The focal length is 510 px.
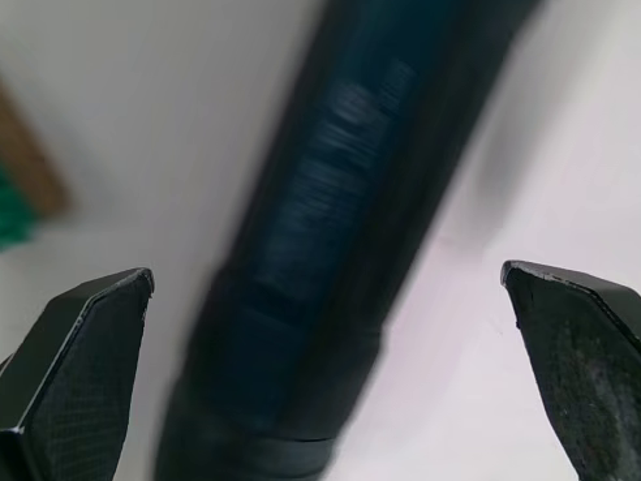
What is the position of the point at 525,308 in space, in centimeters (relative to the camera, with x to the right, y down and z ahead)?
(3.7, 1.2, 9.4)

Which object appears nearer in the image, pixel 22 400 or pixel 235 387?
pixel 22 400

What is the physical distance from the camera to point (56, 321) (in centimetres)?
7.0

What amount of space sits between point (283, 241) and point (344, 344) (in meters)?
0.022

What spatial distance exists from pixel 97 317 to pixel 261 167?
0.155ft

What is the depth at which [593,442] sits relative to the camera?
7.6 cm

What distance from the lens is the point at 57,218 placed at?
0.113 m

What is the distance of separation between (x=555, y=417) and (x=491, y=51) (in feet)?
0.200

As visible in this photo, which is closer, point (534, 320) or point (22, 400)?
point (22, 400)

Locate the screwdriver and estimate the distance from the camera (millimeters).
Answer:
[360,210], 82 millimeters

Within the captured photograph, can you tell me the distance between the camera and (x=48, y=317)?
0.071m

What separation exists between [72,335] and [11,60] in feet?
0.234

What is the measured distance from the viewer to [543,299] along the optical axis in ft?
0.289

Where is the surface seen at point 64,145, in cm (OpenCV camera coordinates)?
(-5.6, -2.1, 10.9)

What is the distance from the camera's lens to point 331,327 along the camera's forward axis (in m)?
0.089

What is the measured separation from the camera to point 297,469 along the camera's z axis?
0.321ft

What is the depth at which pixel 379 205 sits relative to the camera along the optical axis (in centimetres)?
8.4

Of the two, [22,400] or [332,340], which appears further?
[332,340]
